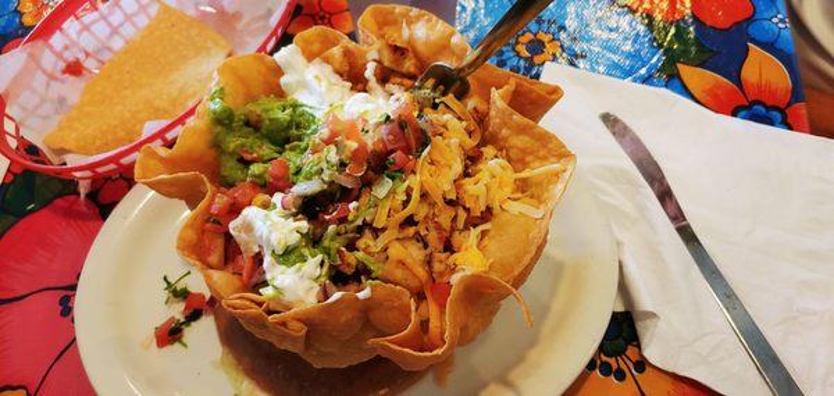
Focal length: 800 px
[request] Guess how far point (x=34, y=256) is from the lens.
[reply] 45.8 cm.
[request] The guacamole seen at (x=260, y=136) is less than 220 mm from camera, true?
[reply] No.
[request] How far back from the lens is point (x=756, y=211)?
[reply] 43.0 cm.
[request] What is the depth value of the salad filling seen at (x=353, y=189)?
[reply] 35.9 cm.
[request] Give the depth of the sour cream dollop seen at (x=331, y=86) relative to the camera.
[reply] 39.4 cm.
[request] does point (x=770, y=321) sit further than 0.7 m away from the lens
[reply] No.
